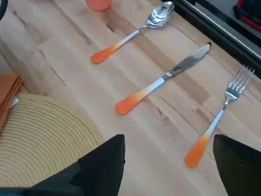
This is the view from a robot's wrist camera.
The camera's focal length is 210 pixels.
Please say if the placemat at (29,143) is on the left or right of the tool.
left

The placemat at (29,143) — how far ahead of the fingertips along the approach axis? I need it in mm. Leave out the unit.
179

